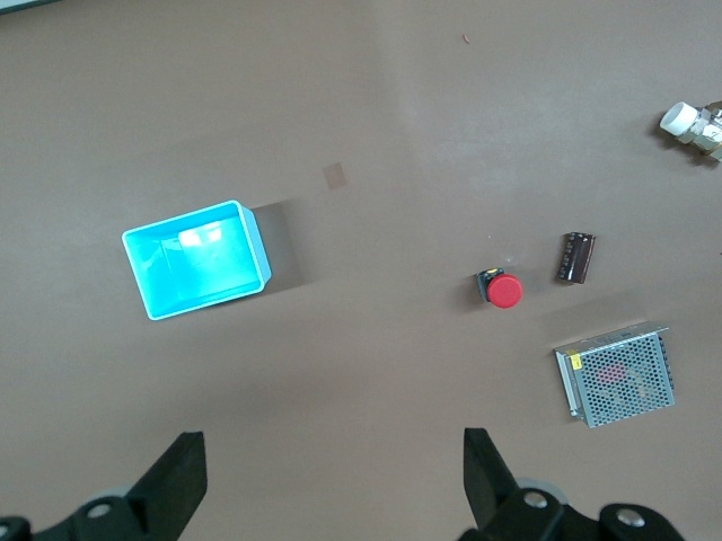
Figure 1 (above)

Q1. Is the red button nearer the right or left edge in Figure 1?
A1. Right

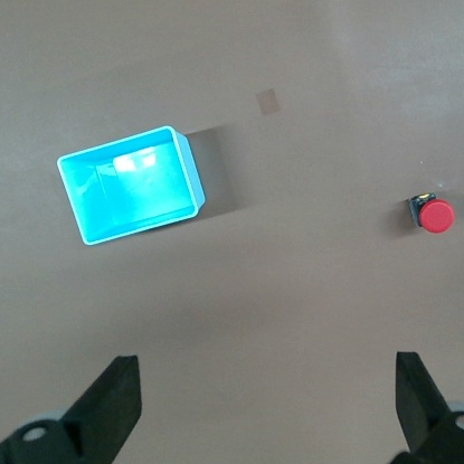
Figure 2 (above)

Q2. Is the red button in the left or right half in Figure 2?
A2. Right

